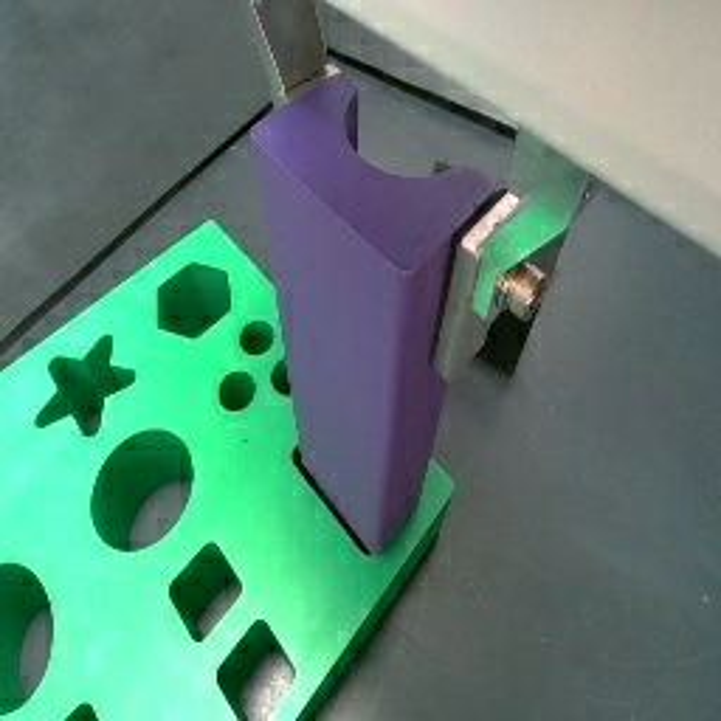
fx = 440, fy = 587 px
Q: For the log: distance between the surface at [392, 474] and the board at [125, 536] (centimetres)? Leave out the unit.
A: 18.5
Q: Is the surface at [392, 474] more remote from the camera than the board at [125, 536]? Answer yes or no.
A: no
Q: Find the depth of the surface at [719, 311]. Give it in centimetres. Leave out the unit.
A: 36.3
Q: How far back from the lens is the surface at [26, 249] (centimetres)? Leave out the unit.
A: 33.9
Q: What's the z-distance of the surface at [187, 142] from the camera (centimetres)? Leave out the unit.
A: 42.2
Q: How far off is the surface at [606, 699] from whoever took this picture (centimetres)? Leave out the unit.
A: 23.5
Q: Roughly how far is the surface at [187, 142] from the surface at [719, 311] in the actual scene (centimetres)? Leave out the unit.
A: 48.5
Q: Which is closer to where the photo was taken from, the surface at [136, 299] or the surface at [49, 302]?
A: surface at [136, 299]
